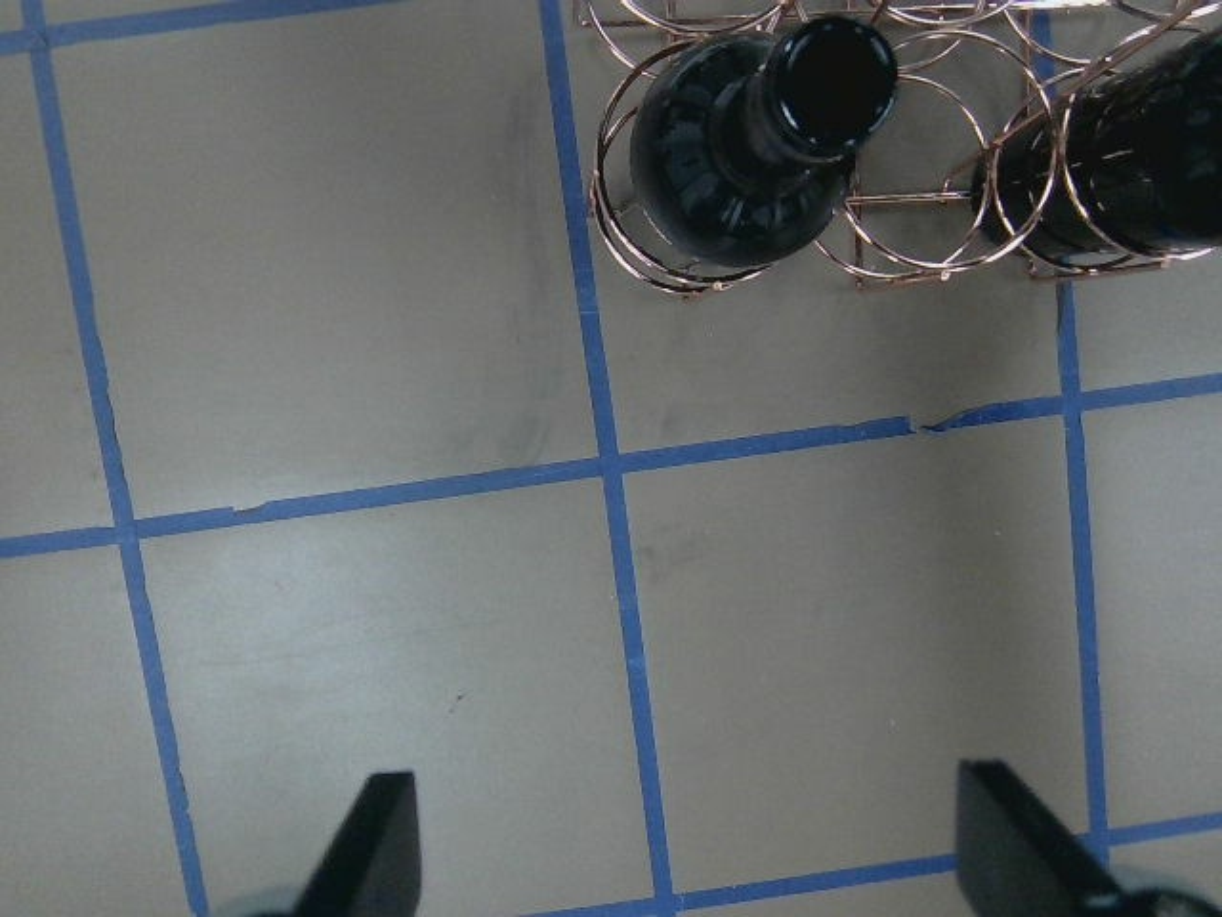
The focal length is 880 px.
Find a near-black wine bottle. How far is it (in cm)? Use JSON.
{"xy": [753, 125], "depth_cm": 20.7}
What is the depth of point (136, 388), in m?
0.43
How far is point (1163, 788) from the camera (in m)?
0.47
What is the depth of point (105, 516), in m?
0.44
